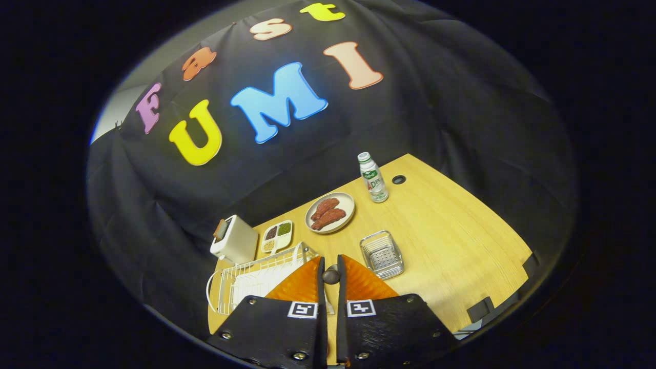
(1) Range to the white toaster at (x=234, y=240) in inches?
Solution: 21.7 inches
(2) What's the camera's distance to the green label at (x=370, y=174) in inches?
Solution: 19.3 inches
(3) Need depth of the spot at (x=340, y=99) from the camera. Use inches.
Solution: 24.0 inches
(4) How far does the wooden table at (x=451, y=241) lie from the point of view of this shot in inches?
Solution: 12.2 inches
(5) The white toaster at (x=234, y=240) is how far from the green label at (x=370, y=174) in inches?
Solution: 22.6 inches
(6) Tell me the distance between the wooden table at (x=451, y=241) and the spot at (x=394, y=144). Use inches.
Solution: 23.3 inches
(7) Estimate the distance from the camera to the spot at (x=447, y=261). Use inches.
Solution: 10.9 inches
